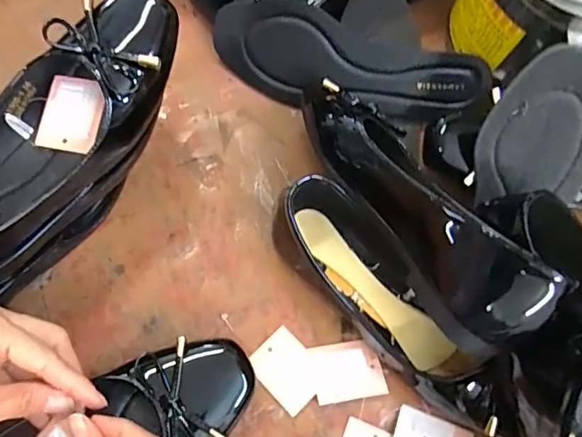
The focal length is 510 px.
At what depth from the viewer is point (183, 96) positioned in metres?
0.436

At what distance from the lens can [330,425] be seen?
0.358 m

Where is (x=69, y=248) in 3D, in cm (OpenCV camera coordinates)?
(-16.4, 2.2, 36.5)

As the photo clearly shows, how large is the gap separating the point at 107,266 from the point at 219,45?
21.0cm

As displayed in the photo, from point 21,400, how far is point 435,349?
0.885 ft

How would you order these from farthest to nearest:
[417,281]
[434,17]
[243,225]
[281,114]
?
[434,17] > [281,114] > [243,225] > [417,281]

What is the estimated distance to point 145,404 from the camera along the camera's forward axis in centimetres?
33.9

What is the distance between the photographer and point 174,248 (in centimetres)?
38.9

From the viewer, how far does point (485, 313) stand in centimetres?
29.9

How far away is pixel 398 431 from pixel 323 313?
9.4cm

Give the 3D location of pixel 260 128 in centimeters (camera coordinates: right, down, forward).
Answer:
(-2.7, -7.6, 43.6)

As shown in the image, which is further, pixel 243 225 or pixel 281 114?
pixel 281 114

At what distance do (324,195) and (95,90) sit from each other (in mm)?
182

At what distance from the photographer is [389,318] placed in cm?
38.1

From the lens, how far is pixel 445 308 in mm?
306

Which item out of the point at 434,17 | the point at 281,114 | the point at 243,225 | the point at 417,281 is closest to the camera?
the point at 417,281

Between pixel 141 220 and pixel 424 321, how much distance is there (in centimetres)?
22.4

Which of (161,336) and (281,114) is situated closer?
(161,336)

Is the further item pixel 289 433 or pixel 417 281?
pixel 289 433

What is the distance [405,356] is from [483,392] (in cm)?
5.5

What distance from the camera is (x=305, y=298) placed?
386 millimetres

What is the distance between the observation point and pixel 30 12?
454 millimetres

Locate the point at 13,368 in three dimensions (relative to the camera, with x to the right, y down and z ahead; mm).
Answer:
(-164, 88, 286)
